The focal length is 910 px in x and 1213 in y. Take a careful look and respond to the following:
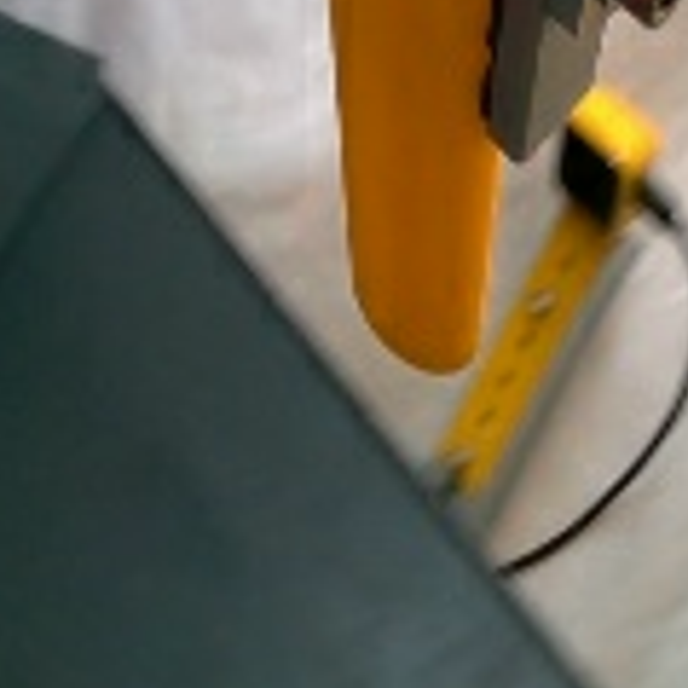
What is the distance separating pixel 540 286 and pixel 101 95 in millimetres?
317

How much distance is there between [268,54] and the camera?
25.22 inches

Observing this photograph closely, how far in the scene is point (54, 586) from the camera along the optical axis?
1.468 ft

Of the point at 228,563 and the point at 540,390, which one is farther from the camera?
the point at 540,390

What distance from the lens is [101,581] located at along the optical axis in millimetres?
448

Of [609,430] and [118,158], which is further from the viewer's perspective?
[118,158]

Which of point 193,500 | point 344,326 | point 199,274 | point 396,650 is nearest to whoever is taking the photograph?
point 396,650

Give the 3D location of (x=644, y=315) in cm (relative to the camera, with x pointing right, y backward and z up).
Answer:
(17.1, -51.1, 1.3)

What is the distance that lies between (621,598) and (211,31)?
0.414 metres

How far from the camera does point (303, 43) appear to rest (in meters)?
0.625

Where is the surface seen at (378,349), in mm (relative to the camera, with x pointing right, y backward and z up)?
(22, -570, -1)

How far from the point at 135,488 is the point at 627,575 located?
0.861 feet

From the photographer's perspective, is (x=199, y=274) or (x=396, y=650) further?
(x=199, y=274)

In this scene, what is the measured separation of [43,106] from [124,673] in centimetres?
28.4

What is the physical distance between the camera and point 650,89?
19.93 inches

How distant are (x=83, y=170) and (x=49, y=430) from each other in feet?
0.483

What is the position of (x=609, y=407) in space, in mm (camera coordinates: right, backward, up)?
(152, -517, -26)

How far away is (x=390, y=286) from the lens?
0.172m

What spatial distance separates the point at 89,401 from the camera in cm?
49.4

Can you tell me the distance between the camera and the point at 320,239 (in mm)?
593

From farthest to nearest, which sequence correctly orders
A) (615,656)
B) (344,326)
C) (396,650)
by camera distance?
(344,326) → (615,656) → (396,650)

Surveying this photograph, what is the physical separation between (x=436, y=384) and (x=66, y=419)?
21.4 centimetres

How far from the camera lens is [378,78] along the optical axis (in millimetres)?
134
